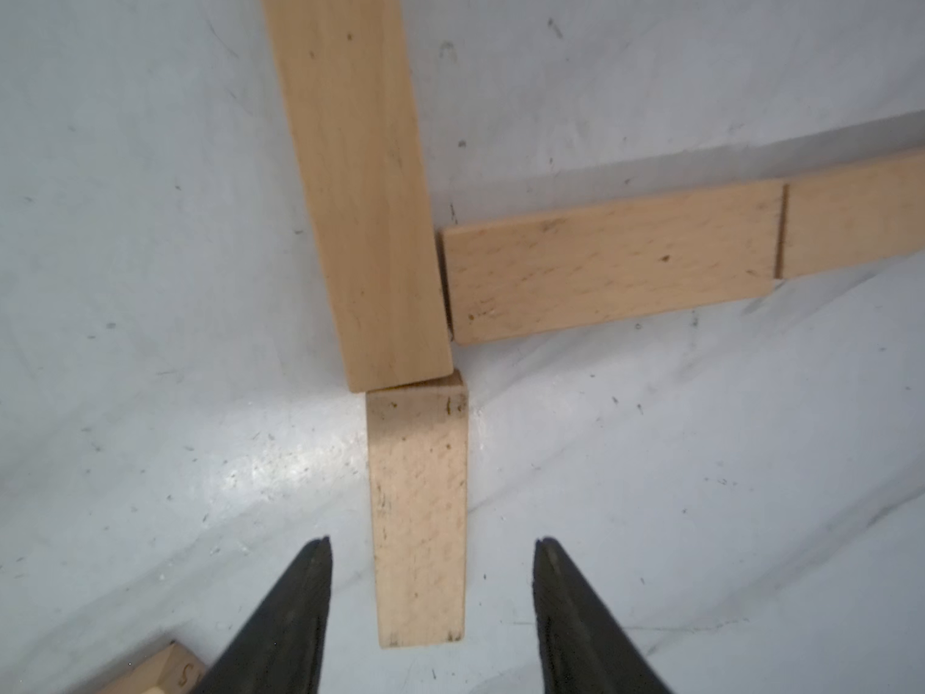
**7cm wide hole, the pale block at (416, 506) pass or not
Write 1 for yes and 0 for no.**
1

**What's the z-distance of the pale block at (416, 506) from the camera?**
121mm

